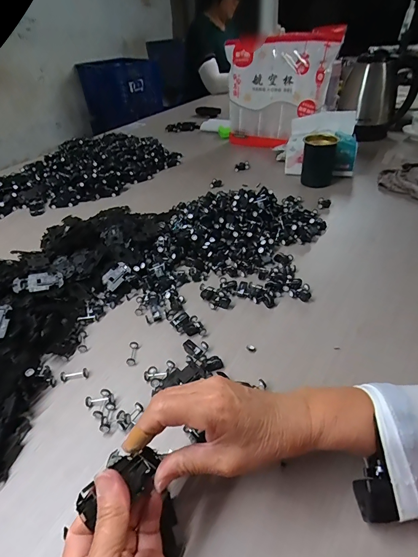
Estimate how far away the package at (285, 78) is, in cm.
94.3
